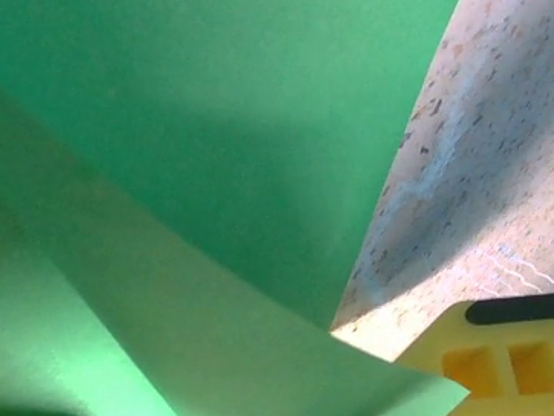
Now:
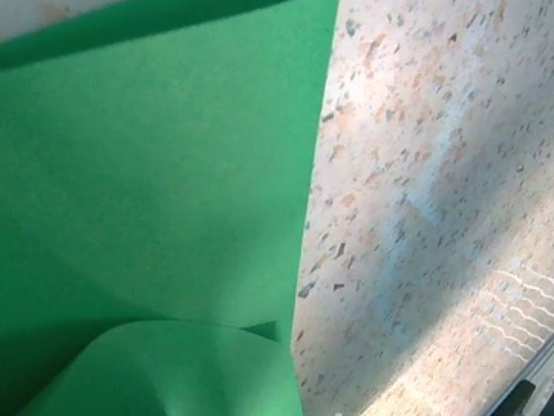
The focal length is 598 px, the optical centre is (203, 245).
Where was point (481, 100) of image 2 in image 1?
out of view
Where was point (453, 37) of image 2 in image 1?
out of view
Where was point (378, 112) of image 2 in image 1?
out of view
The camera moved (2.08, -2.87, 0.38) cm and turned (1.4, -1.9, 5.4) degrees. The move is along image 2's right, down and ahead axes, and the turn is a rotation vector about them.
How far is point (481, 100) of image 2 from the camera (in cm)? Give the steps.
Same point in image 1: out of view, so can't triangulate
Depth by eye ≈ 12.2 cm
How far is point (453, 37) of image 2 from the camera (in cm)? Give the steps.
Same point in image 1: out of view, so can't triangulate
Depth by eye ≈ 9.9 cm
